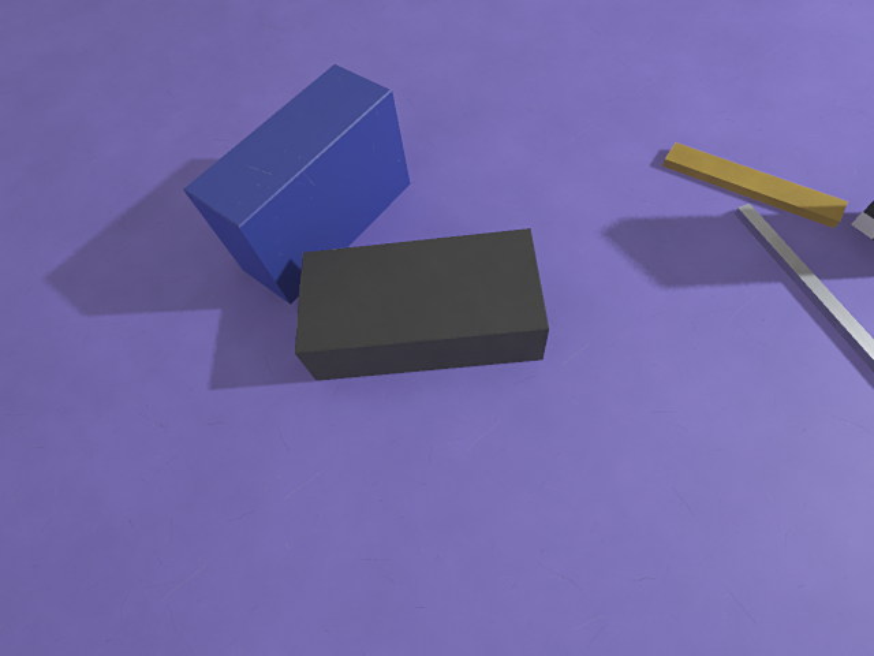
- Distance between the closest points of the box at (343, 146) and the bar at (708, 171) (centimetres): 17.6 cm
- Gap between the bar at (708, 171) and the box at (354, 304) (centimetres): 12.6 cm
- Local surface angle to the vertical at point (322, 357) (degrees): 1°
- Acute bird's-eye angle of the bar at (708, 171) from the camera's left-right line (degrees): 34°
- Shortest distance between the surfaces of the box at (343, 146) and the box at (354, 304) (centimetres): 0.7 cm
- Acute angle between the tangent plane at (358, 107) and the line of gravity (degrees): 89°
